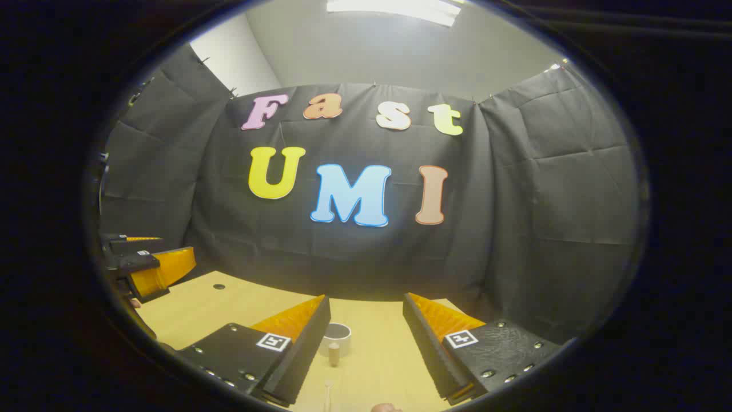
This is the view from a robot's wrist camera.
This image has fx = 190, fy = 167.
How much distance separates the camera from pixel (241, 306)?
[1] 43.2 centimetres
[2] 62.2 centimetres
[1]
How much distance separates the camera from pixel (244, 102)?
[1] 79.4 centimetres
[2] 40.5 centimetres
[1]
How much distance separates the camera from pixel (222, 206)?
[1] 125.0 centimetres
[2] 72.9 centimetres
[2]
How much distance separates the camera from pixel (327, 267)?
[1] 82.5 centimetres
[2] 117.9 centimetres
[1]
